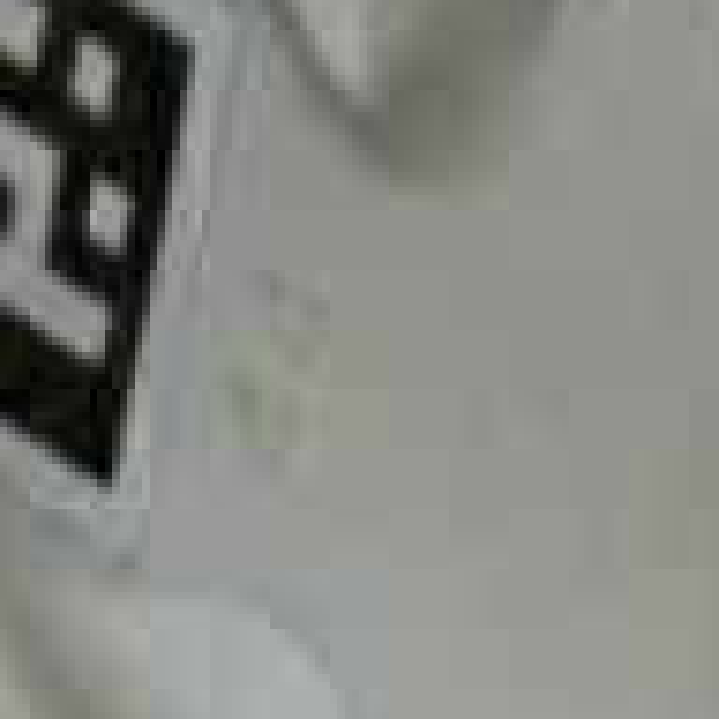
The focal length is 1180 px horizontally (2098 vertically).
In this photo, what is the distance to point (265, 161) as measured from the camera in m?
0.084

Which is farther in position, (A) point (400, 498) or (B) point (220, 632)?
(B) point (220, 632)

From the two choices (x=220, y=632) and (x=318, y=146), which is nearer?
(x=318, y=146)

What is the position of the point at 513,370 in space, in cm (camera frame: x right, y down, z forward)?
(1.1, 0.0, 8.7)

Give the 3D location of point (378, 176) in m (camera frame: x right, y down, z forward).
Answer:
(0.001, -0.007, 0.085)

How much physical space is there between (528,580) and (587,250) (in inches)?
0.59

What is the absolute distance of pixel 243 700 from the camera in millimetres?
217

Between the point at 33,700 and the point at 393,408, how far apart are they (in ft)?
0.444

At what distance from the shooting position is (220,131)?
8.4 centimetres

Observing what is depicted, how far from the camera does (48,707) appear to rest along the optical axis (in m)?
0.208

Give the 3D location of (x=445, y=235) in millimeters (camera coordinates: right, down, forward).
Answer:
(6, -5, 85)

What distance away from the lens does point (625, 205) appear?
0.085 metres

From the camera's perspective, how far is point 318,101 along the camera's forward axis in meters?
0.084

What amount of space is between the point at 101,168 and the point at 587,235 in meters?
0.035

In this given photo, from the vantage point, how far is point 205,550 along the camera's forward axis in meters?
0.090

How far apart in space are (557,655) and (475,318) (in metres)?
0.017

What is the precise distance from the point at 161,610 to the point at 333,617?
0.420 feet

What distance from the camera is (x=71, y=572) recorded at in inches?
3.55

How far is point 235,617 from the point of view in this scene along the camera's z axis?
214 mm

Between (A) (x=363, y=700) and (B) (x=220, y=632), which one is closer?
(A) (x=363, y=700)

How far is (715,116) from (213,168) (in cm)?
3.6
